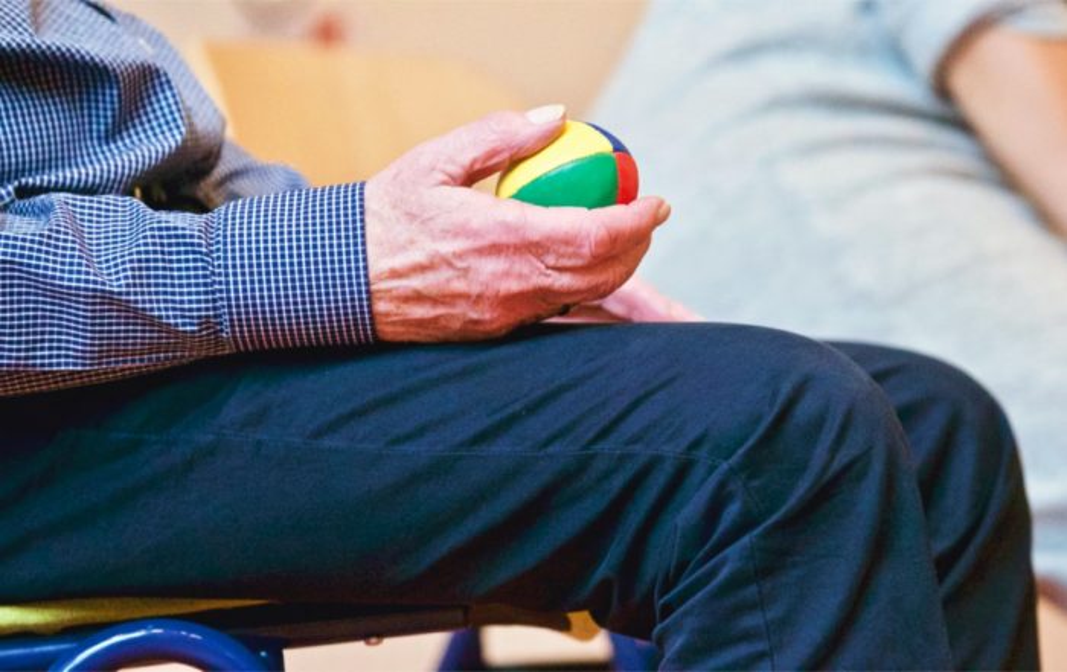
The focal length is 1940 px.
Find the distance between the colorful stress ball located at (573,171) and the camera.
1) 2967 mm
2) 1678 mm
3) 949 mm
3
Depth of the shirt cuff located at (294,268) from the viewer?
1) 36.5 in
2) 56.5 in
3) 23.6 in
1
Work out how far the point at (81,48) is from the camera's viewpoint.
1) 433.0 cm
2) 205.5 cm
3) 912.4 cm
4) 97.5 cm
4
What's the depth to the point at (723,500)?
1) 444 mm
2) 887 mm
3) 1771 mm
2
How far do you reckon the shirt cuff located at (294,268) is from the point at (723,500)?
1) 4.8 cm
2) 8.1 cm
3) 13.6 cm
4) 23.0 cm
4
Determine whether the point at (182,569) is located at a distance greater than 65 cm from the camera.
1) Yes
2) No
1
